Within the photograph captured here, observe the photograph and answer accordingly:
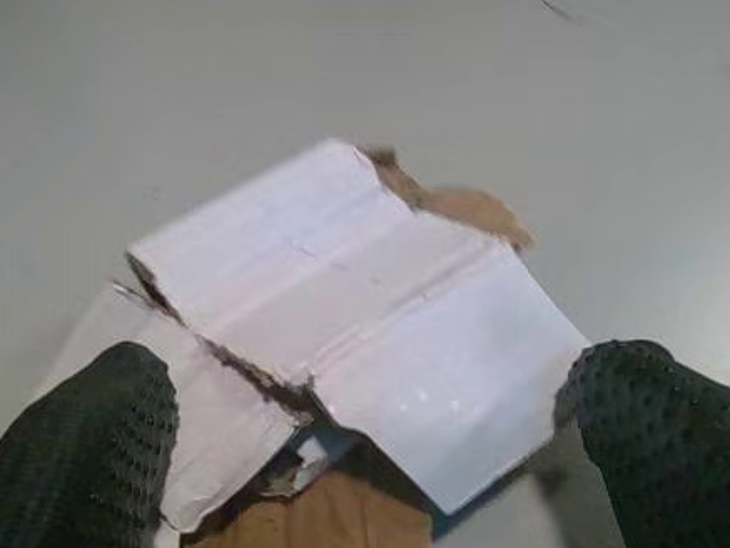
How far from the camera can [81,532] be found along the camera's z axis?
6.4 cm

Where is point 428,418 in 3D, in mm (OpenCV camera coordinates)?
(9, 21, 99)

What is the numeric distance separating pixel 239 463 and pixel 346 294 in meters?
0.04

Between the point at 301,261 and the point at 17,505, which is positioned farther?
the point at 301,261

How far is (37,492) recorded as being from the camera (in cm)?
6.2

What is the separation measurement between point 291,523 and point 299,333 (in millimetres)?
30

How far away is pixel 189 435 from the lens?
10.1 centimetres

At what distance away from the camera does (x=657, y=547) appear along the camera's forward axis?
0.08 m

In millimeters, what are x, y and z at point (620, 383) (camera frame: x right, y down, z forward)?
(34, 15, 92)

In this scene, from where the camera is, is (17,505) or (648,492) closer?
(17,505)

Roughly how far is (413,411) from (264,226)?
0.178 ft

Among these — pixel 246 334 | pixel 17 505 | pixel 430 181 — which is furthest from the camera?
pixel 430 181

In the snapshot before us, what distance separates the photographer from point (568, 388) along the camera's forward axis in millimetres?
108

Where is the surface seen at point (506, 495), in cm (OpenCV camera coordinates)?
(2.4, 3.8, 11.6)

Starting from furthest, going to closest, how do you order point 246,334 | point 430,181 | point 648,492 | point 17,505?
point 430,181
point 246,334
point 648,492
point 17,505

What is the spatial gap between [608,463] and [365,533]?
35 millimetres

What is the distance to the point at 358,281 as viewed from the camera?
0.399ft

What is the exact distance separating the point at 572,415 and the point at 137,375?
0.218ft

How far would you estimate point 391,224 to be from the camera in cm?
13.8

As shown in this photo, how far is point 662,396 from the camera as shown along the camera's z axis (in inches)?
3.24

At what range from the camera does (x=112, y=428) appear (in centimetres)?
7.5

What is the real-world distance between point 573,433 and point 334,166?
0.07 meters

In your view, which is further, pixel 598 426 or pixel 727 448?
pixel 598 426
